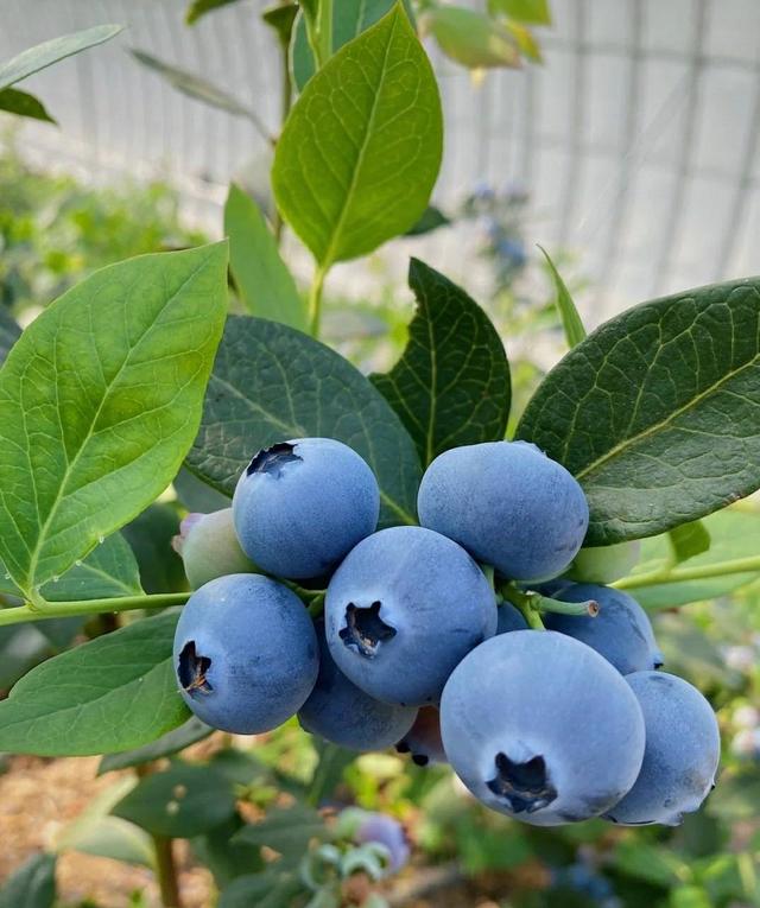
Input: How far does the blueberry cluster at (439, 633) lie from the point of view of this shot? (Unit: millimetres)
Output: 124 millimetres
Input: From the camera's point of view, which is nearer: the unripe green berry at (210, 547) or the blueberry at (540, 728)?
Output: The blueberry
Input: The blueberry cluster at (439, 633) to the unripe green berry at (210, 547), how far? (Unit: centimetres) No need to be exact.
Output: 3 centimetres
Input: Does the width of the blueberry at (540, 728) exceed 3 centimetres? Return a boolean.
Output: False
